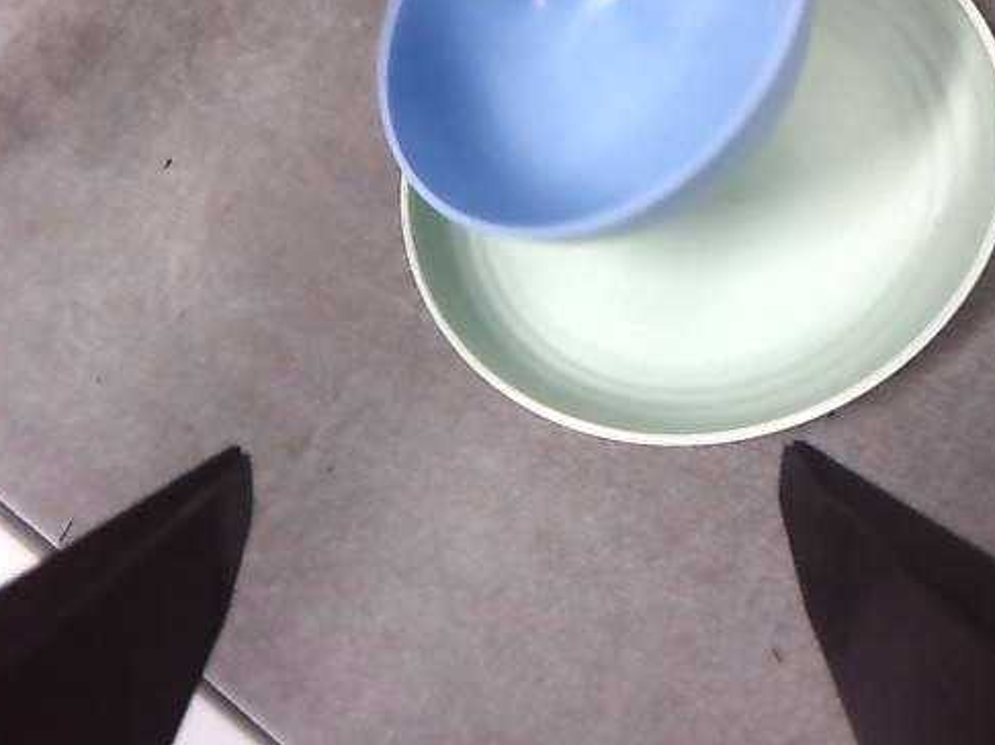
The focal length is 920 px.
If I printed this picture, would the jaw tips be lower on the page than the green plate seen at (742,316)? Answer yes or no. Yes.
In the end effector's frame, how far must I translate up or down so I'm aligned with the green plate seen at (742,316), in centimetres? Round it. Move the gripper 6 centimetres down.
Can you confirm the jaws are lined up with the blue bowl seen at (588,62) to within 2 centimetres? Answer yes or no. No.
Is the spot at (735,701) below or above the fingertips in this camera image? In the camera image, the spot at (735,701) is below the fingertips.
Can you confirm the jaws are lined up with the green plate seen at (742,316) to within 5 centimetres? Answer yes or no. No.
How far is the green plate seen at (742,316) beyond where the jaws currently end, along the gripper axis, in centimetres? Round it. I'd say 17 centimetres.
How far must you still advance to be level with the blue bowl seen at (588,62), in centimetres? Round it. 21 centimetres more.
